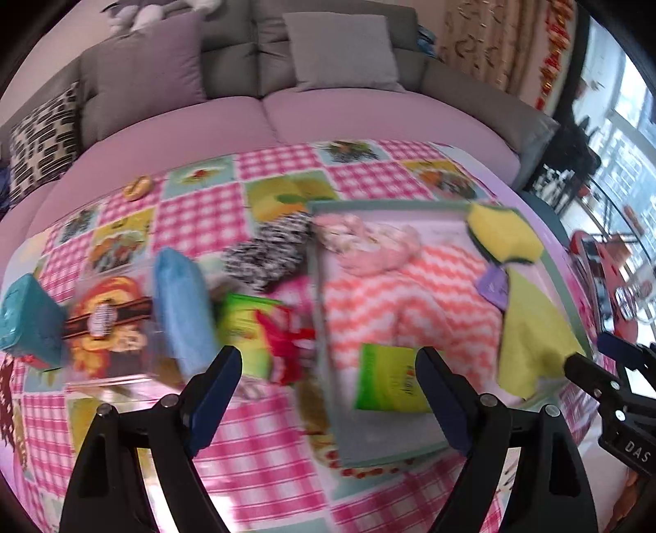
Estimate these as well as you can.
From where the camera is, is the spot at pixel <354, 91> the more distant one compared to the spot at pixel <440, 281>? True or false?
True
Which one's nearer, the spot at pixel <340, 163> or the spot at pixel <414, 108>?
spot at pixel <340, 163>
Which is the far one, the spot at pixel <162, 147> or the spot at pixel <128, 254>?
spot at pixel <162, 147>
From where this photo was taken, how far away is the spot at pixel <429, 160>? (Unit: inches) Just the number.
15.1
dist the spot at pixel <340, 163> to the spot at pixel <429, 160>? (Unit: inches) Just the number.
6.7
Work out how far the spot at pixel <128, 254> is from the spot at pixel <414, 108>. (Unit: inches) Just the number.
32.2
